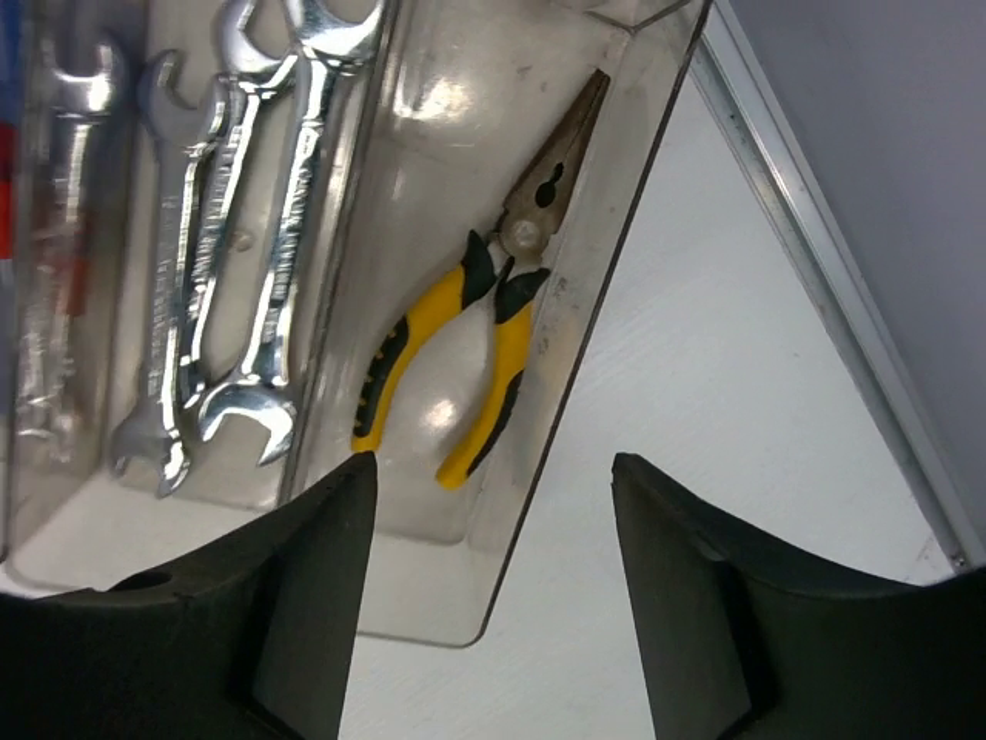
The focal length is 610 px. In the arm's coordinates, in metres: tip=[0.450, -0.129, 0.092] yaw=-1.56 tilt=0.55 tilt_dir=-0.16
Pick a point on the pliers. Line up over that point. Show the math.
Pliers: at (501, 261)
Where the gripper would land: (467, 355)
Error right in the picture ~ 0.013 m
Error up in the picture ~ 0.039 m
Picture right, in the arm's axes = (cos(yaw), sin(yaw)) = (cos(-1.56), sin(-1.56)) = (0.011, -1.000)
Picture up, in the arm's axes = (-sin(yaw), cos(yaw)) = (1.000, 0.011)
Move = error right * picture right + error up * picture up = 0.013 * (0.011, -1.000) + 0.039 * (1.000, 0.011) = (0.039, -0.013) m
Goal = tip + move = (0.450, -0.129) + (0.039, -0.013) = (0.489, -0.142) m
Length of the move = sqrt(0.039**2 + (-0.013)**2) = 0.041 m
Lined up to begin with (within 0.02 m)? 0.041 >= 0.02, so no
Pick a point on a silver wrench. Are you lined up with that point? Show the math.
Silver wrench: at (182, 130)
Where the gripper would land: (467, 355)
Error right in the picture ~ -0.096 m
Error up in the picture ~ 0.086 m
Picture right, in the arm's axes = (cos(yaw), sin(yaw)) = (cos(-1.56), sin(-1.56)) = (0.011, -1.000)
Picture up, in the arm's axes = (-sin(yaw), cos(yaw)) = (1.000, 0.011)
Move = error right * picture right + error up * picture up = -0.096 * (0.011, -1.000) + 0.086 * (1.000, 0.011) = (0.085, 0.097) m
Goal = tip + move = (0.450, -0.129) + (0.085, 0.097) = (0.535, -0.032) m
Length of the move = sqrt(0.085**2 + 0.097**2) = 0.129 m
Lined up (within 0.02 m)? 0.129 >= 0.02, so no
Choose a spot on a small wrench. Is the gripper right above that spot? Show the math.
Small wrench: at (83, 100)
Where the gripper would land: (467, 355)
Error right in the picture ~ -0.122 m
Error up in the picture ~ 0.094 m
Picture right, in the arm's axes = (cos(yaw), sin(yaw)) = (cos(-1.56), sin(-1.56)) = (0.011, -1.000)
Picture up, in the arm's axes = (-sin(yaw), cos(yaw)) = (1.000, 0.011)
Move = error right * picture right + error up * picture up = -0.122 * (0.011, -1.000) + 0.094 * (1.000, 0.011) = (0.093, 0.123) m
Goal = tip + move = (0.450, -0.129) + (0.093, 0.123) = (0.543, -0.006) m
Length of the move = sqrt(0.093**2 + 0.123**2) = 0.154 m
Lined up (within 0.02 m)? 0.154 >= 0.02, so no
